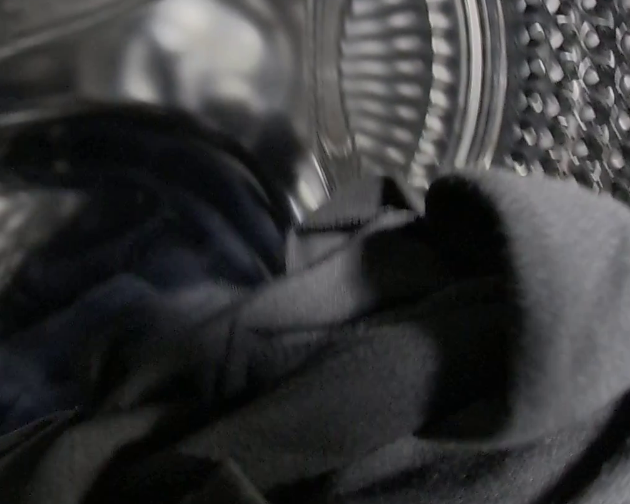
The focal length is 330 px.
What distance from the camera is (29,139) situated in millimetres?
106

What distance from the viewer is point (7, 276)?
5.52 inches

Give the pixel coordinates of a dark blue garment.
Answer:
(129, 245)

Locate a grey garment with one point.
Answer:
(430, 372)

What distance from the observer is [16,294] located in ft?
0.48

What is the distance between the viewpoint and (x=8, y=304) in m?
0.15

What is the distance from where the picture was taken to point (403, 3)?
0.635ft
